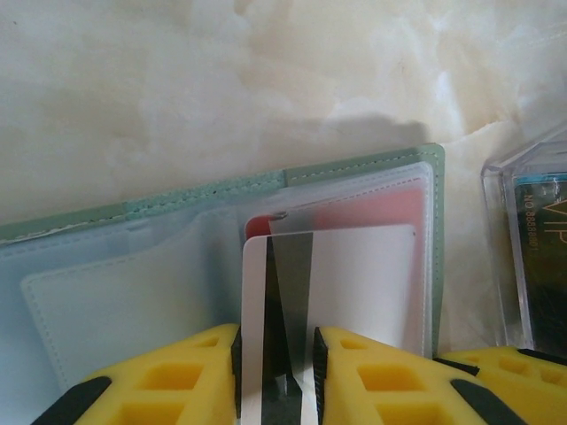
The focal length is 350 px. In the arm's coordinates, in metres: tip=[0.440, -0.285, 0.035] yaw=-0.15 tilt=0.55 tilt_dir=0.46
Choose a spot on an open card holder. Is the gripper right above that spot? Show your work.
Open card holder: at (354, 164)
Where the gripper would land: (280, 342)
Offset right in the image: about 0.034 m
Offset up in the image: about 0.048 m
Image right, in the arm's axes = (cos(yaw), sin(yaw)) = (cos(-0.15), sin(-0.15)) = (0.989, -0.149)
Image up, in the arm's axes = (-sin(yaw), cos(yaw)) = (0.149, 0.989)
Move = offset right * image right + offset up * image up = 0.034 * (0.989, -0.149) + 0.048 * (0.149, 0.989) = (0.041, 0.042) m
Target = tip + move = (0.440, -0.285) + (0.041, 0.042) = (0.481, -0.243) m
Length of the move = sqrt(0.041^2 + 0.042^2) = 0.059 m
Lined up (within 0.02 m)? 0.059 >= 0.02, so no
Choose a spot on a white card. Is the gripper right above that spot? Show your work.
White card: at (354, 283)
Where the gripper would land: (280, 342)
Offset right in the image: about 0.021 m
Offset up in the image: about 0.015 m
Image right, in the arm's axes = (cos(yaw), sin(yaw)) = (cos(-0.15), sin(-0.15)) = (0.989, -0.149)
Image up, in the arm's axes = (-sin(yaw), cos(yaw)) = (0.149, 0.989)
Move = offset right * image right + offset up * image up = 0.021 * (0.989, -0.149) + 0.015 * (0.149, 0.989) = (0.023, 0.012) m
Target = tip + move = (0.440, -0.285) + (0.023, 0.012) = (0.463, -0.273) m
Length of the move = sqrt(0.023^2 + 0.012^2) = 0.026 m
Lined up (within 0.02 m)? 0.026 >= 0.02, so no
